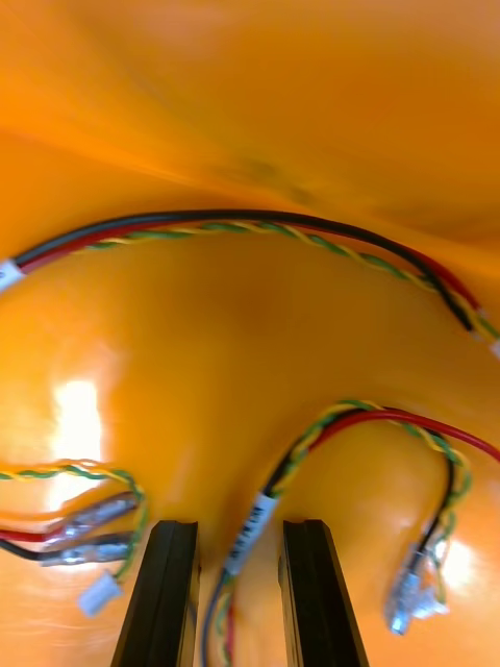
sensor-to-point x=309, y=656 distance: 7cm
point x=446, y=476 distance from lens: 10cm
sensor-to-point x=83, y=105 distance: 8cm
